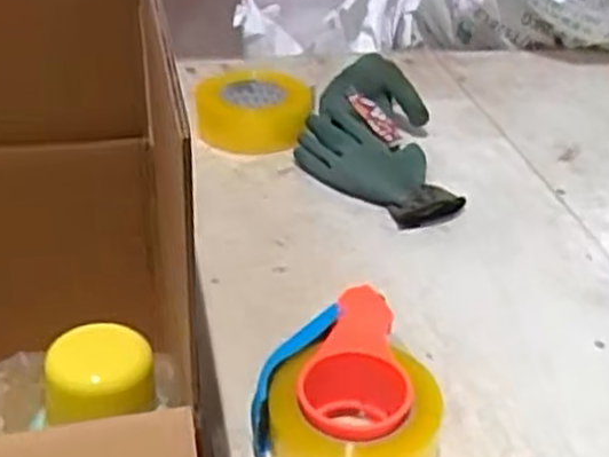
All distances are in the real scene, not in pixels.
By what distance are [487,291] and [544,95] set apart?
45.6cm

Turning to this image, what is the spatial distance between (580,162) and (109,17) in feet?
1.81

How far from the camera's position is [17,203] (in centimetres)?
92.7

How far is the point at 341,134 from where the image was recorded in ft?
3.19

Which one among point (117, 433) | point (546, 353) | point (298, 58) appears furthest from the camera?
point (298, 58)

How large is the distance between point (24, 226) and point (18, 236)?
18 mm

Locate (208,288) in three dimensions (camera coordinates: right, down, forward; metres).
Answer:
(-0.085, 0.053, 0.764)

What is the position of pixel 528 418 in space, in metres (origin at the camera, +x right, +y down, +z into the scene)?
(0.169, 0.144, 0.641)

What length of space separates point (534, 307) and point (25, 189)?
53.9 centimetres

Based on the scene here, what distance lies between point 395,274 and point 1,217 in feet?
1.44

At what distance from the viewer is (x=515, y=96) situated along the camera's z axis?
1.12 metres

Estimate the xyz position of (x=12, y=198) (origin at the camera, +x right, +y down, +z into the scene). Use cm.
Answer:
(-31.2, -3.2, 92.5)

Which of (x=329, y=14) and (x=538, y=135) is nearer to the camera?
(x=538, y=135)

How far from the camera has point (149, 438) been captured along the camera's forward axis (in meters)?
0.56

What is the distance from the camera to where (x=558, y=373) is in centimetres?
68.1

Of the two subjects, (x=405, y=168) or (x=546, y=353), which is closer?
(x=546, y=353)

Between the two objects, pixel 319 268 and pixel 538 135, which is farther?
pixel 538 135

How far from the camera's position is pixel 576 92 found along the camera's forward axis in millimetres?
1164

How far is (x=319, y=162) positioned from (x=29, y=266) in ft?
1.15

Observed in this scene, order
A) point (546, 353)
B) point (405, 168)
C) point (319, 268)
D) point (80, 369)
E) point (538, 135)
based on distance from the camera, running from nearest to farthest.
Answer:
point (80, 369)
point (546, 353)
point (319, 268)
point (405, 168)
point (538, 135)

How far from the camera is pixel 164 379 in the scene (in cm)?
74.7

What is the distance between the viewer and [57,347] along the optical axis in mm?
650

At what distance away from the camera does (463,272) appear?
0.81 m
